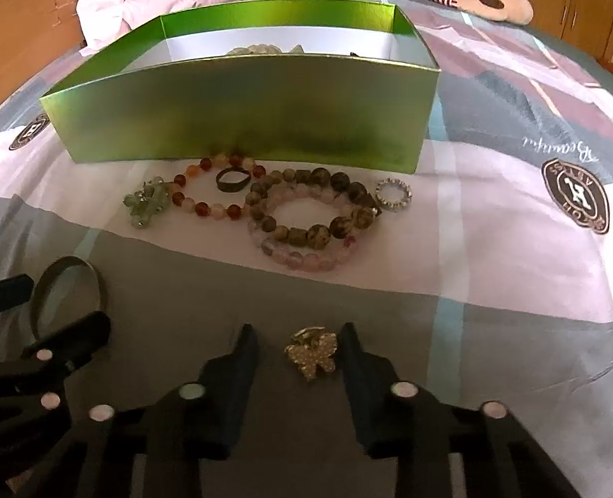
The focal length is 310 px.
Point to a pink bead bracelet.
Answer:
(304, 257)

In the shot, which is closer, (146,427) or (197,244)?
(146,427)

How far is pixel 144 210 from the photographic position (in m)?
0.166

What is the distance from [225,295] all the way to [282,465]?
78mm

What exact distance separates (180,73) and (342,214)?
0.119m

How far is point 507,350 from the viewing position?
116 mm

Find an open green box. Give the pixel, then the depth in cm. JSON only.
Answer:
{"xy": [254, 120], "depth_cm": 16.2}

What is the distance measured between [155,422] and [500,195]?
0.699 ft

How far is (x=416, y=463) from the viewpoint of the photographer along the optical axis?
0.162 ft

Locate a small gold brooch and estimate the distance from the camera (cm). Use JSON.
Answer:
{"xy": [312, 354], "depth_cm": 11.8}

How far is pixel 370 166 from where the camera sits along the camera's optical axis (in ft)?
0.585

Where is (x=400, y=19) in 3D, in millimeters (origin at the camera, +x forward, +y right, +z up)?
(212, 86, 208)

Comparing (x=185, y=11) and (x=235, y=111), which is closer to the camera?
(x=235, y=111)

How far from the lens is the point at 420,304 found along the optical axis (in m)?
0.132

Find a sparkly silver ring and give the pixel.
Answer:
[393,195]

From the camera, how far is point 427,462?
4.9cm

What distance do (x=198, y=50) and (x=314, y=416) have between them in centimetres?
37.7

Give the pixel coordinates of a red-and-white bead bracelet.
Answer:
(204, 210)

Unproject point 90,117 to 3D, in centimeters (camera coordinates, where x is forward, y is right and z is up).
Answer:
(16.2, -15.1, 9.3)

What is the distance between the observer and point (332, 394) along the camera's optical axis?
0.111m

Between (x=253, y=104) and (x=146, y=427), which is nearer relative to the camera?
(x=146, y=427)

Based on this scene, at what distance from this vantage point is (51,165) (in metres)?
0.204

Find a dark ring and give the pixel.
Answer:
(234,178)
